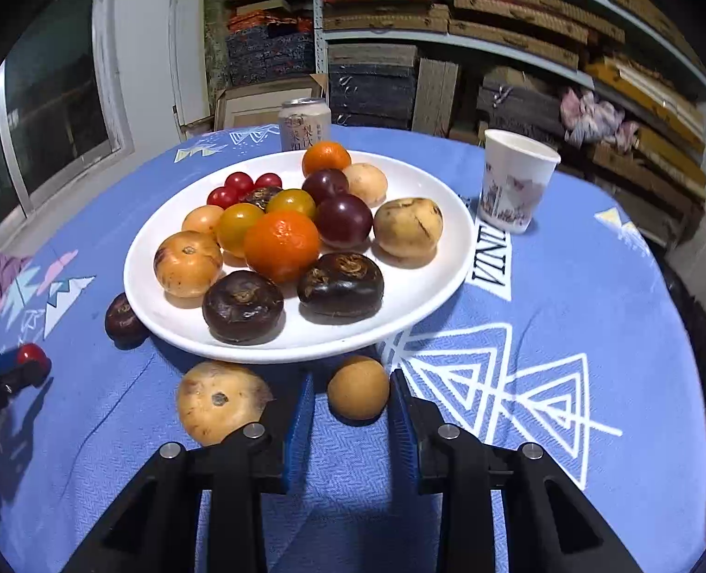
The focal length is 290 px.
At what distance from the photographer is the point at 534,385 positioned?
0.417 feet

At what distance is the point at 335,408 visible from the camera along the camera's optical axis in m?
0.118

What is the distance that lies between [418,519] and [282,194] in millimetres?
209

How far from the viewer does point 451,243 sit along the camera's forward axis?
182mm

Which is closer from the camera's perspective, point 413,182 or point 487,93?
point 413,182

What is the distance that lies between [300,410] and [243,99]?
5.094ft

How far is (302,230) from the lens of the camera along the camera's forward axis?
0.499 ft

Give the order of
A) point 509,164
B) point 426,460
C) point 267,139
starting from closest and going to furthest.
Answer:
point 426,460
point 509,164
point 267,139

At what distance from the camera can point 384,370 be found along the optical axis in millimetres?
124

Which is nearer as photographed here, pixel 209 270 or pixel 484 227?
pixel 209 270

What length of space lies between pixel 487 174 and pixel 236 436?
0.263m

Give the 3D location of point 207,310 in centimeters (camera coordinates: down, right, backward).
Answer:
(1.1, -7.4, -13.2)

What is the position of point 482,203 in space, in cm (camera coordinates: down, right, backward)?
(-8.2, 12.4, -24.9)

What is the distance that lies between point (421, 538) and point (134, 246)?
0.248 metres

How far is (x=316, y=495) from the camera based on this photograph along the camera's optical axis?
96mm

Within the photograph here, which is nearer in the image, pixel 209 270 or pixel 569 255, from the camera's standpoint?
pixel 209 270

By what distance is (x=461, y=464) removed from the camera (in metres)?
0.059

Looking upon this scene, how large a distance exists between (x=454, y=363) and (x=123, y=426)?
19.2cm

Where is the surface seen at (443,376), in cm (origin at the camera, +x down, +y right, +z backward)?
(4.6, 4.7, -13.7)

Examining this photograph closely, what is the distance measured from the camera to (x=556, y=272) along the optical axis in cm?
19.6

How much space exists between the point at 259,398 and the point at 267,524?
0.189 feet

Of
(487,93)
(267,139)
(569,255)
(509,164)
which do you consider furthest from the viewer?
(487,93)

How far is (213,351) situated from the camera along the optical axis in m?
0.106
